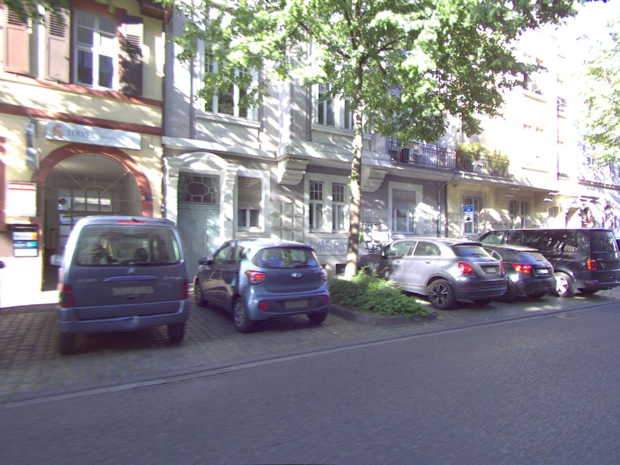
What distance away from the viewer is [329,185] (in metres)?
14.7

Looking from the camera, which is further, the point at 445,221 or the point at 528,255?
the point at 445,221

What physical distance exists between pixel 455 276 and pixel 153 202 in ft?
27.9

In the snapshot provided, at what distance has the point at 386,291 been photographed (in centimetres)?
786

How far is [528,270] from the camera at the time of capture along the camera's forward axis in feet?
32.6

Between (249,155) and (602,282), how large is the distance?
37.0ft

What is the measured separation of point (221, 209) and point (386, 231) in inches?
291

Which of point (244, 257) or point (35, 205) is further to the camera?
point (35, 205)

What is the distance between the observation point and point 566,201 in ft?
78.6

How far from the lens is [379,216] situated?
16106 millimetres

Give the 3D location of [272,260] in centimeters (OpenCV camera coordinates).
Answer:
(-63, 45, 627)

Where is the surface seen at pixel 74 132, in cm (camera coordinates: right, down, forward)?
(-631, -258, 1000)

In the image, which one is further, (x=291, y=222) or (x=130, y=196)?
(x=130, y=196)

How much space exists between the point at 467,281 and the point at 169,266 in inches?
245

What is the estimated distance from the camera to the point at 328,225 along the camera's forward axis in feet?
48.1

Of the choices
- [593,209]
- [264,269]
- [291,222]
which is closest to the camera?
[264,269]

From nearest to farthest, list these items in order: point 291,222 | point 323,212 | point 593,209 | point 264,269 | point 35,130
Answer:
point 264,269, point 35,130, point 291,222, point 323,212, point 593,209

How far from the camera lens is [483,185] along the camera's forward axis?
19995mm

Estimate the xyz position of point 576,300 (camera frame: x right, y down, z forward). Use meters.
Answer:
(6.74, 1.65, 9.94)

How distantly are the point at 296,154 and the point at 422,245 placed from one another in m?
5.61

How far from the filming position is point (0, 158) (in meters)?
9.25

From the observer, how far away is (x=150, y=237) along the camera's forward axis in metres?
5.26

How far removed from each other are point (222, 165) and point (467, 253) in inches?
297
